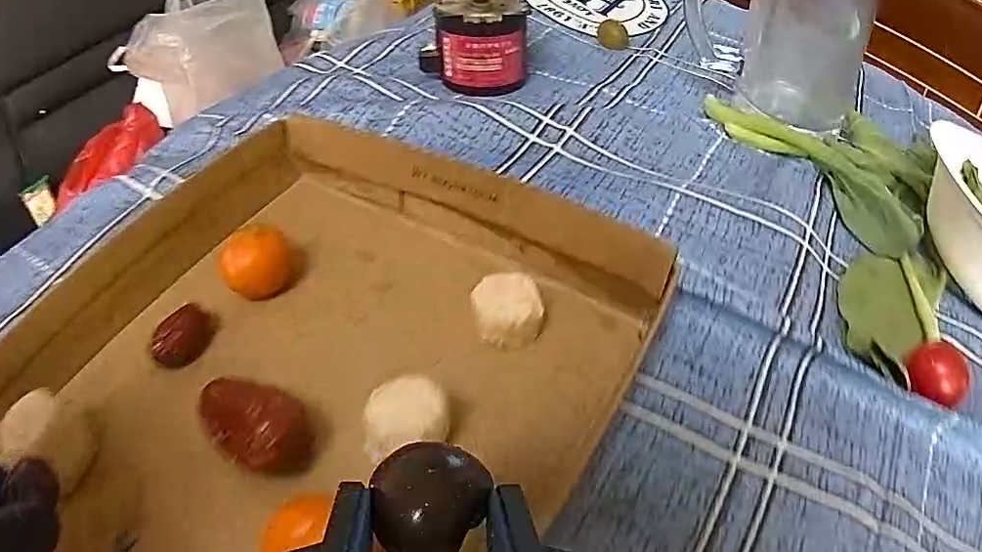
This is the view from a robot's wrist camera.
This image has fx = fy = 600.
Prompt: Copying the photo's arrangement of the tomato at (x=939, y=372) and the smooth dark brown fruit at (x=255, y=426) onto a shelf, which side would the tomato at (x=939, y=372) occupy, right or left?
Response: right

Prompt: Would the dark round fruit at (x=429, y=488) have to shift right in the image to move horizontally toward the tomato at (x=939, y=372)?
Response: yes

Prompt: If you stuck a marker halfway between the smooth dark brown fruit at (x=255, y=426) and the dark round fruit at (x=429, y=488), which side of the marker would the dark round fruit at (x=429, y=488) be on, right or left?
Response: right

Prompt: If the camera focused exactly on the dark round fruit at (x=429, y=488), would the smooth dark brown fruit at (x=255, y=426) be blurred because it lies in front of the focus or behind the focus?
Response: behind the focus

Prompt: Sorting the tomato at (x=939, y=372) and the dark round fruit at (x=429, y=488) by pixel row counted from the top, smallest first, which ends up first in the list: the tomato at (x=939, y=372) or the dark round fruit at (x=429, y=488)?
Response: the tomato

